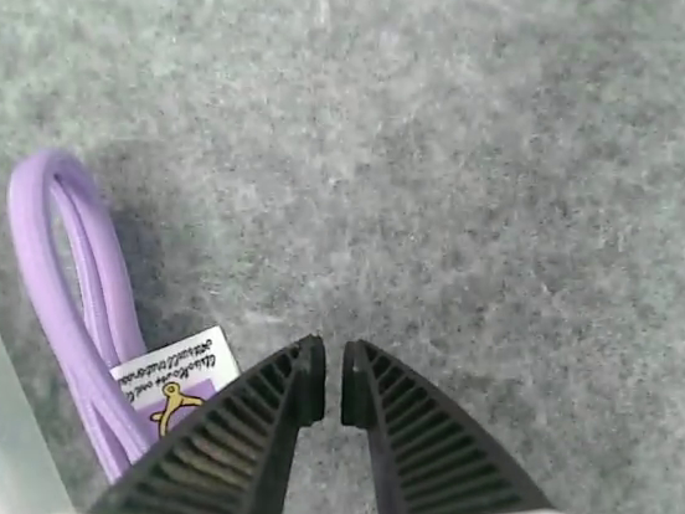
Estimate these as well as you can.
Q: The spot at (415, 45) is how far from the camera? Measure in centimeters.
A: around 14.7 cm
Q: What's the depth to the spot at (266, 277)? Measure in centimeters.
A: around 14.0 cm
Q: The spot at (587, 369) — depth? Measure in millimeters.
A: around 133 mm
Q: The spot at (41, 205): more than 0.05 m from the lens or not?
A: yes
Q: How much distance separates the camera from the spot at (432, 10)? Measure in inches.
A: around 5.8 in
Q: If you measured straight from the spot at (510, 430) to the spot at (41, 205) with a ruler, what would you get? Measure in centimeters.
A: around 11.4 cm
